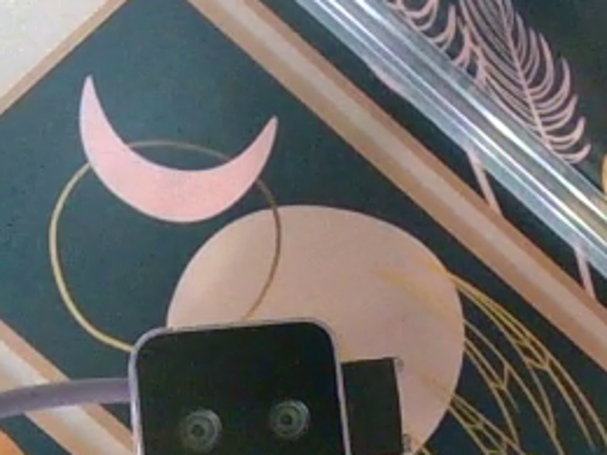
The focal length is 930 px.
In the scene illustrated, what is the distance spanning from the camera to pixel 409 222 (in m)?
0.821

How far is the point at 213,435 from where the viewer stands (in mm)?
185

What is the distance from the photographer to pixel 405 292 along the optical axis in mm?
805

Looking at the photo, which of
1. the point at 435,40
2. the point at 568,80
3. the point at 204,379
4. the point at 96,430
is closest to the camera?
the point at 204,379

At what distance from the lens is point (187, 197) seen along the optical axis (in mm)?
814

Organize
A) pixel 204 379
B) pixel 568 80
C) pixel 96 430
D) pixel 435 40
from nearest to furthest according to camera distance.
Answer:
1. pixel 204 379
2. pixel 568 80
3. pixel 96 430
4. pixel 435 40

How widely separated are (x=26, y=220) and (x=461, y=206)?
365 mm

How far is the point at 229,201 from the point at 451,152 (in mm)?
202

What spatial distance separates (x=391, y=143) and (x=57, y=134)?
28.1 cm

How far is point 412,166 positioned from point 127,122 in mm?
246

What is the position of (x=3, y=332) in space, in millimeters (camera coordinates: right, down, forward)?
(-236, 86, 775)

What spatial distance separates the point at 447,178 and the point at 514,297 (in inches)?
4.86

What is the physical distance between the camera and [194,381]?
0.616 feet

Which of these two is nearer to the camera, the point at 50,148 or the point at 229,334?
the point at 229,334

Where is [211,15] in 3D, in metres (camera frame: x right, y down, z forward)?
(-0.077, -0.184, 0.856)

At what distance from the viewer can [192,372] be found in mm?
188

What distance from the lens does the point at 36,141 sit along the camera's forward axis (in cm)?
81.6

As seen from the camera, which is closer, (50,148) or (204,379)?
(204,379)

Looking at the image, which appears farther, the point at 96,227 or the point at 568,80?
the point at 96,227

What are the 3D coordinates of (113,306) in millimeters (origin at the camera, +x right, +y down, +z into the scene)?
(-153, 67, 786)

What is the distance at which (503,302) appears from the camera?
2.648 feet

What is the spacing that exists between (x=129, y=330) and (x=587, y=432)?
40.2 cm

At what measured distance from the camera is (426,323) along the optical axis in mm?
800
